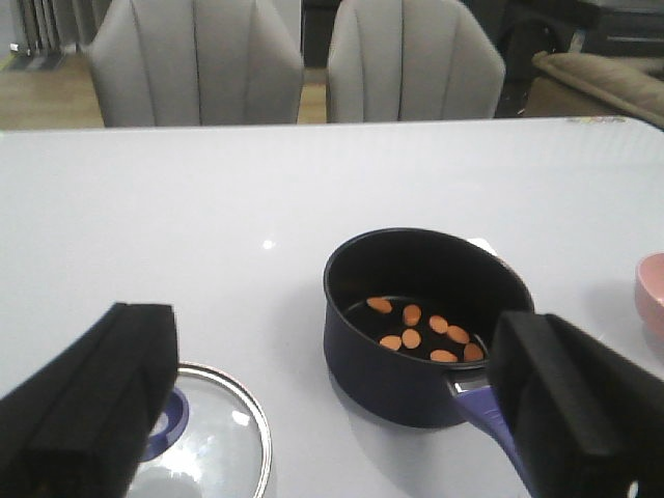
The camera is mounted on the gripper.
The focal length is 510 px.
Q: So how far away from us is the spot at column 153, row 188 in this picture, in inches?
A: About 26.6 inches
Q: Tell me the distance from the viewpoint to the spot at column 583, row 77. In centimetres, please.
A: About 167.2 centimetres
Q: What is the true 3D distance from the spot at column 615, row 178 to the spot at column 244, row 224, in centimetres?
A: About 59.7 centimetres
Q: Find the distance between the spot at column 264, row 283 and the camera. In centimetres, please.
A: About 53.1 centimetres
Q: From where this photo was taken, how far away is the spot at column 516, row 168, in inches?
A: About 32.3 inches
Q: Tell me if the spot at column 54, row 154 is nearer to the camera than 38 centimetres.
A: No
